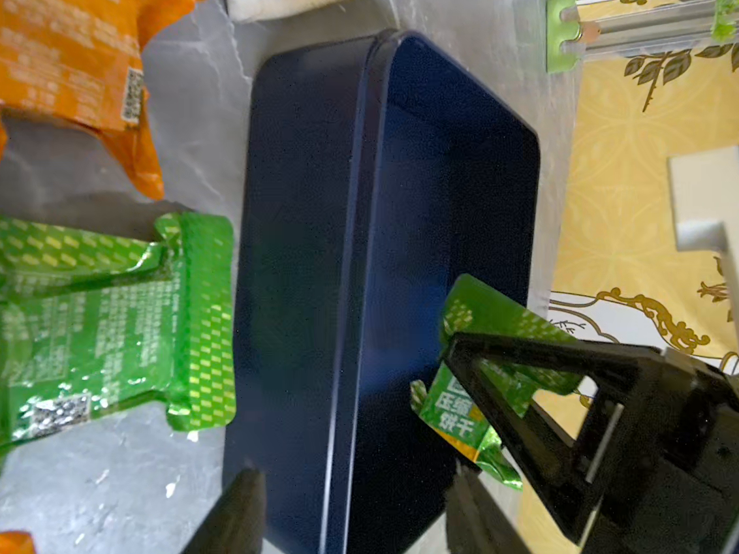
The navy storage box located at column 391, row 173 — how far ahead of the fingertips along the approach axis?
about 0.173 m
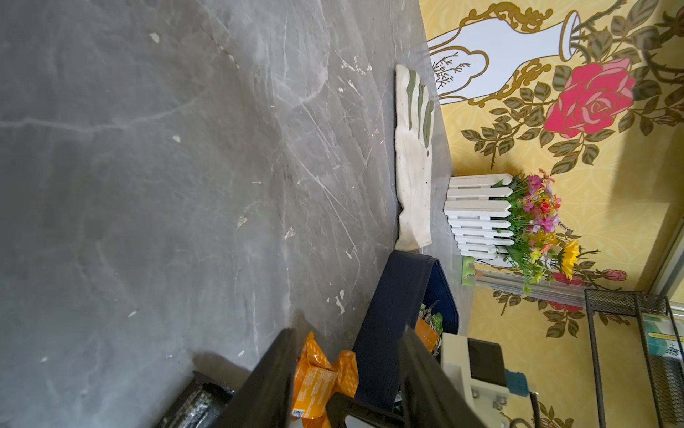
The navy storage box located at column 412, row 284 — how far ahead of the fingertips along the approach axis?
about 0.155 m
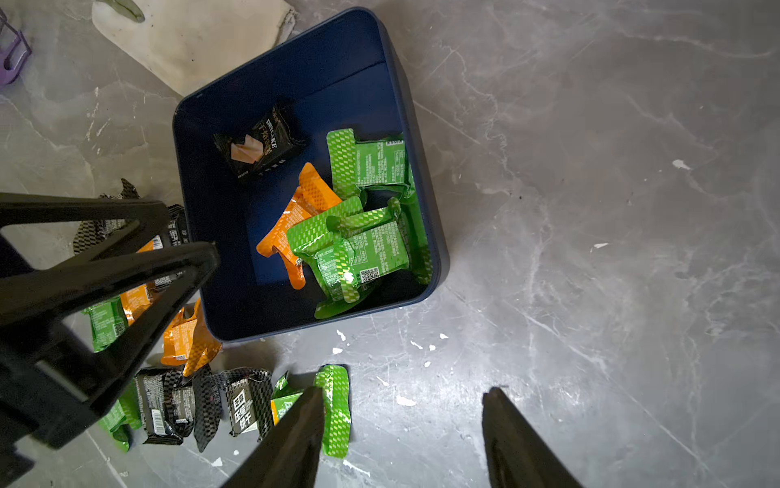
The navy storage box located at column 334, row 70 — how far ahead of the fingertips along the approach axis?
about 0.208 m
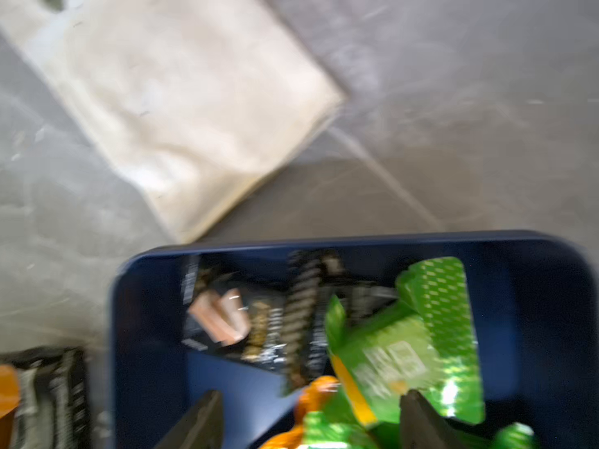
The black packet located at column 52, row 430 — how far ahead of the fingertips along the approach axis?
about 0.041 m
